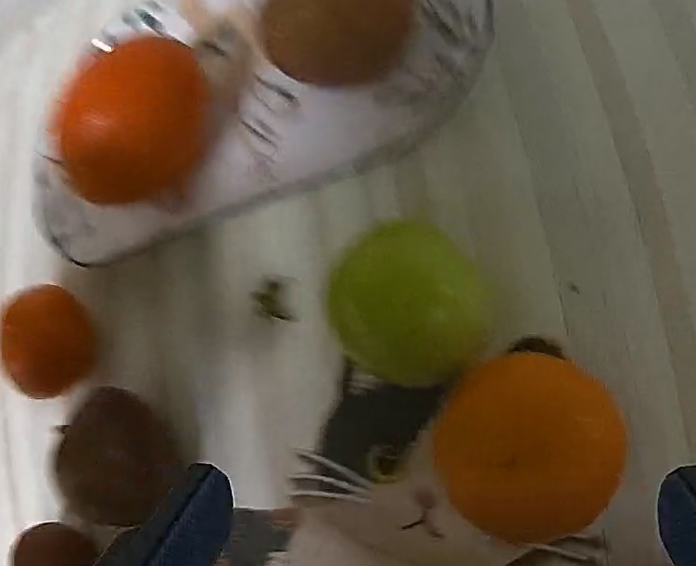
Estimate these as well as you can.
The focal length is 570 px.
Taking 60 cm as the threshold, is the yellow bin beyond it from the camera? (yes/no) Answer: not in the image
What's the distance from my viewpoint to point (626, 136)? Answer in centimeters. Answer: roughly 20.9 cm
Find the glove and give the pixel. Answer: glove not visible
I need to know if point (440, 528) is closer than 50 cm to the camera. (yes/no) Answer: yes
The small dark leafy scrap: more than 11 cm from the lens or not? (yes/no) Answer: yes
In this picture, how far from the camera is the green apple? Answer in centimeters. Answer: roughly 18.8 cm
